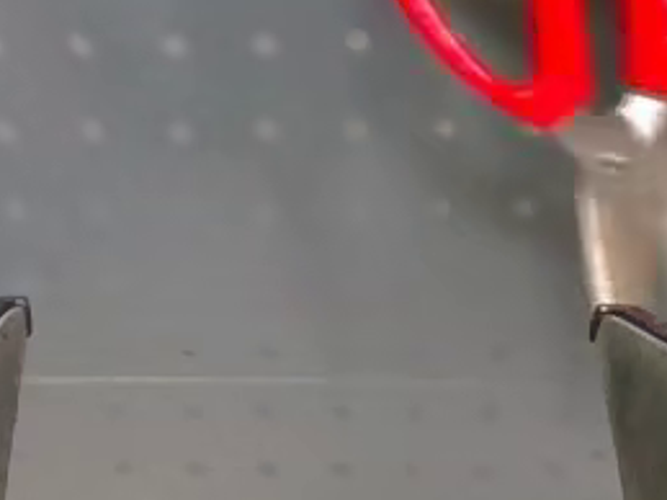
The camera is separated from point (269,11) by 26.3 cm.
The camera is separated from point (390,34) by 26.7 cm.
The camera is separated from point (338,271) by 29.9 cm.
The camera is separated from point (392,328) by 30.9 cm.
The camera is separated from point (222,150) by 28.0 cm.
The camera is separated from point (639,140) by 26.5 cm.
The camera sees point (132,192) at a depth of 28.4 cm.
